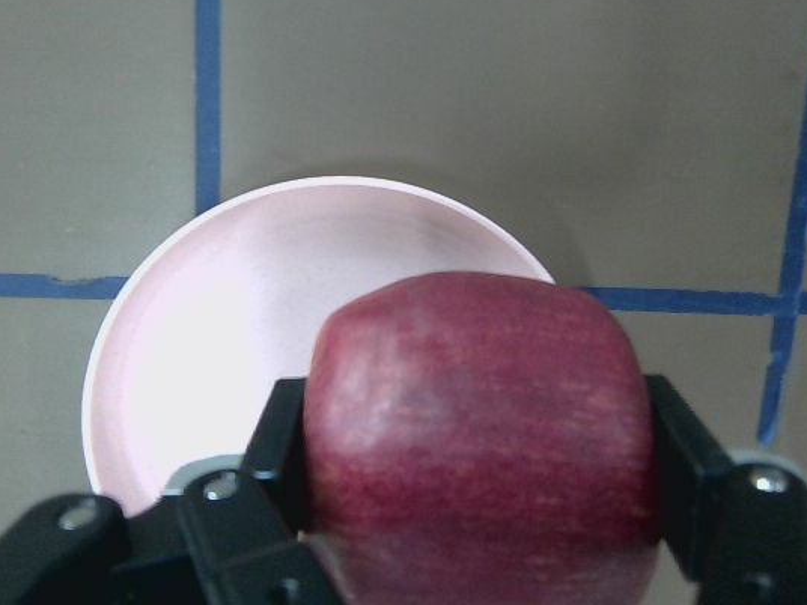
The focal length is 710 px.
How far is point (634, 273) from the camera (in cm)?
29.1
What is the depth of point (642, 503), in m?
0.124
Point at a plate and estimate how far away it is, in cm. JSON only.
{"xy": [217, 318], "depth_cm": 28.3}
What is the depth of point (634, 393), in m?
0.131
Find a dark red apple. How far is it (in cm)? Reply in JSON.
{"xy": [478, 410], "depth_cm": 12.2}
